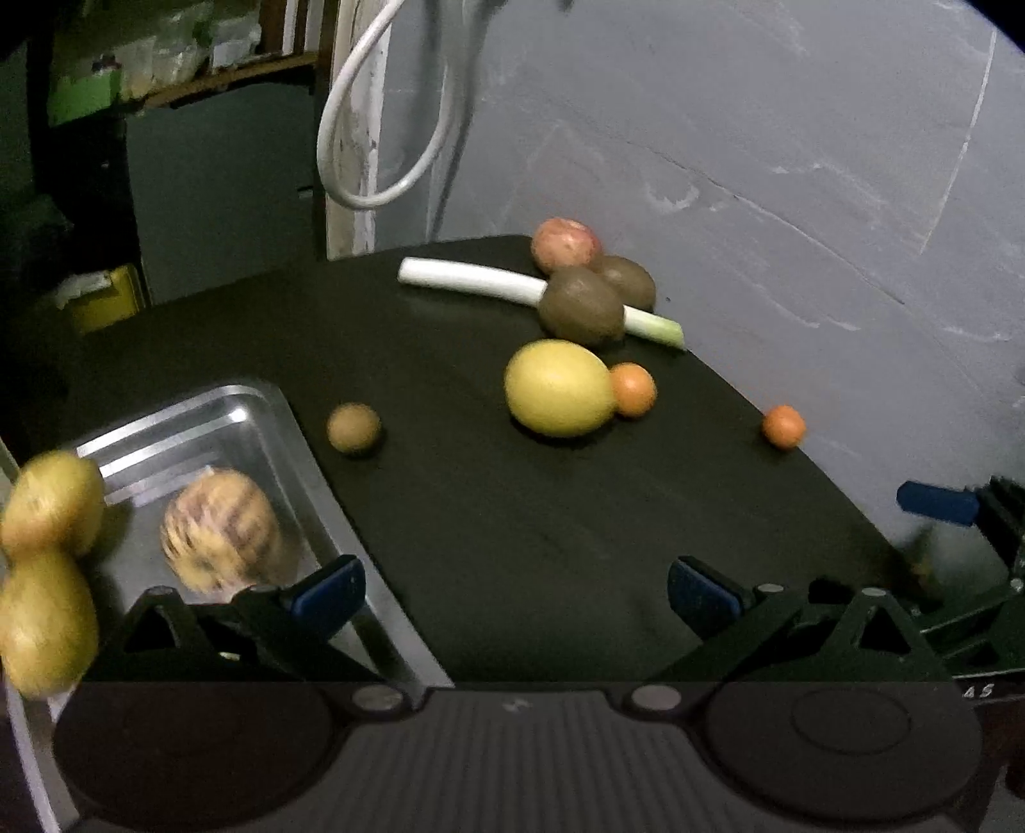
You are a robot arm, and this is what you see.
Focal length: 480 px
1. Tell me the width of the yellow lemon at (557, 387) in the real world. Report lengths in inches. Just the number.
2.3
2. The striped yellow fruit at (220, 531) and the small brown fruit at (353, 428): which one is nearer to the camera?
striped yellow fruit
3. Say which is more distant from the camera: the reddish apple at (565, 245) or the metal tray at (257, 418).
reddish apple
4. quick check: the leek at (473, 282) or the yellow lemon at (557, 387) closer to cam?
yellow lemon
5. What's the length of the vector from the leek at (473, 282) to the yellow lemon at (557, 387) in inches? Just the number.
6.6
